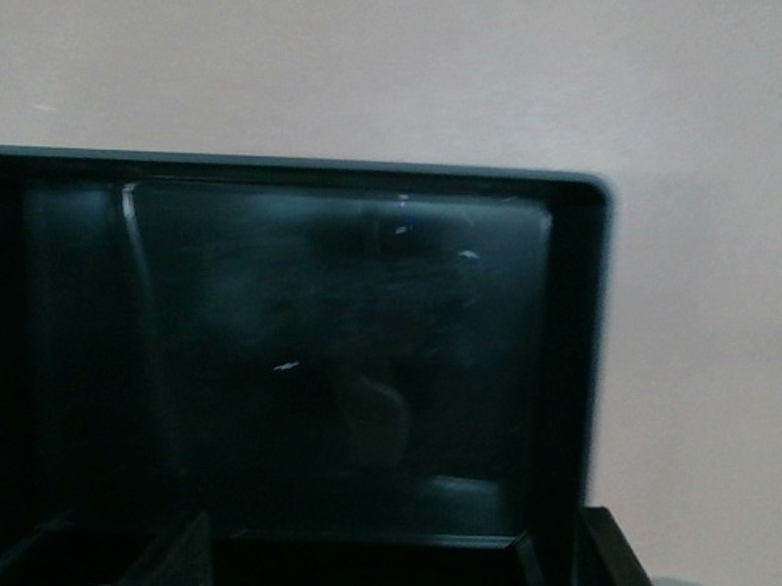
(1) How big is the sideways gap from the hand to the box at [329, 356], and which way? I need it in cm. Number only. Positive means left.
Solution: 5.2
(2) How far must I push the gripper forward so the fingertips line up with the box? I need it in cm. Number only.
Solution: 21.6
